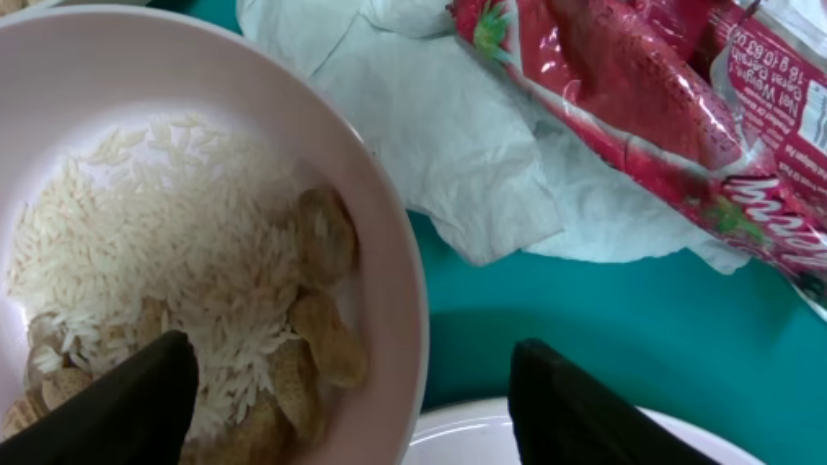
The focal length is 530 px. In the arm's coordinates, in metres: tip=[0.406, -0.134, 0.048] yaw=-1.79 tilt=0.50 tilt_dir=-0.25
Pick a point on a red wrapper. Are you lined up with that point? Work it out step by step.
Red wrapper: pixel (736, 128)
Where the gripper would land: (349, 316)
Error right in the picture ~ 0.070 m
Error up in the picture ~ 0.042 m
Picture right, in the arm's axes = (cos(yaw), sin(yaw)) = (cos(-1.79), sin(-1.79)) = (-0.217, -0.976)
Picture up, in the arm's axes = (-sin(yaw), cos(yaw)) = (0.976, -0.217)
Move = error right * picture right + error up * picture up = 0.070 * (-0.217, -0.976) + 0.042 * (0.976, -0.217) = (0.026, -0.077) m
New position = tip + move = (0.406, -0.134) + (0.026, -0.077) = (0.432, -0.211) m
Length of the move = sqrt(0.026**2 + (-0.077)**2) = 0.081 m
Lined up (within 0.02 m)? 0.081 >= 0.02, so no
